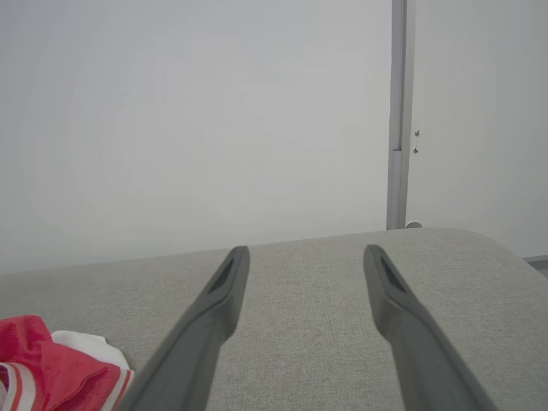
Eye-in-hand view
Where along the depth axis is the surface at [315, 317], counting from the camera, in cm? 30.1 centimeters
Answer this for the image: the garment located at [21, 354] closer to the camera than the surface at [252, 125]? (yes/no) yes
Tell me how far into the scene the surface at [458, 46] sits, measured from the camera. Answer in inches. 22.2 inches
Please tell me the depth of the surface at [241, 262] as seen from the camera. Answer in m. 0.101 meters
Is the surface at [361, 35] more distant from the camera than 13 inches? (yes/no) yes
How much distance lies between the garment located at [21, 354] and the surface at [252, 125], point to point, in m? 0.454 meters
